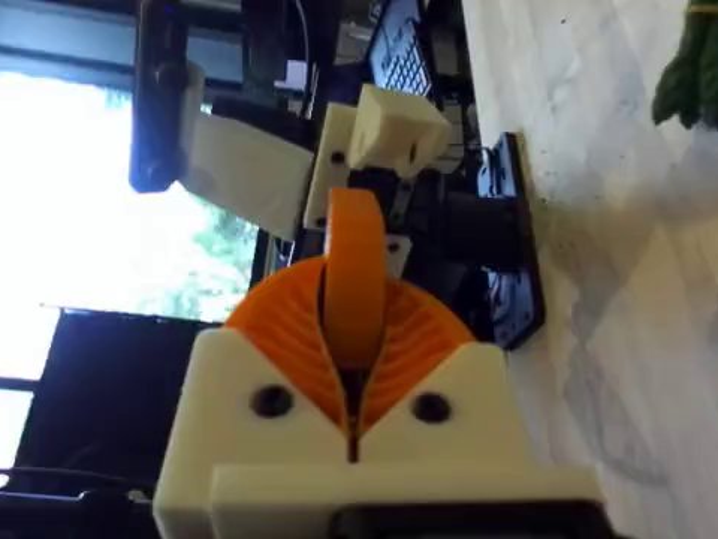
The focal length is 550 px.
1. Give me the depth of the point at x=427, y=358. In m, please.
It's 0.167 m away.
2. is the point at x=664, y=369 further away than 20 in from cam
No
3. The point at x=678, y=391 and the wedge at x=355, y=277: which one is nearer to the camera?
That's the wedge at x=355, y=277.
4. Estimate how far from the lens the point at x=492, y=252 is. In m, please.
0.476 m from the camera.
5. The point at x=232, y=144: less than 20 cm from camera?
No
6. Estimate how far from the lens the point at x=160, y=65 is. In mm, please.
Estimated at 325 mm.
